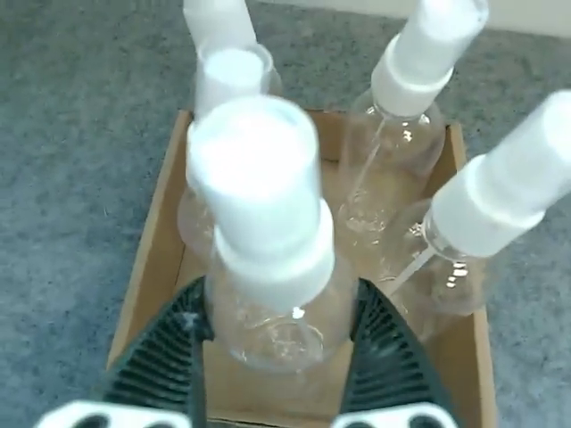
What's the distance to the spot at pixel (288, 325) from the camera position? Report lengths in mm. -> About 100 mm.
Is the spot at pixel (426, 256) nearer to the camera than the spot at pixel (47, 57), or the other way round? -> The spot at pixel (426, 256).
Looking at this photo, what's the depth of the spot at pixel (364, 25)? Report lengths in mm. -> About 307 mm.
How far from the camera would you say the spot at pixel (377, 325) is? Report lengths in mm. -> About 102 mm.
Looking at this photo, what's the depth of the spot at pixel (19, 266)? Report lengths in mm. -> About 227 mm.
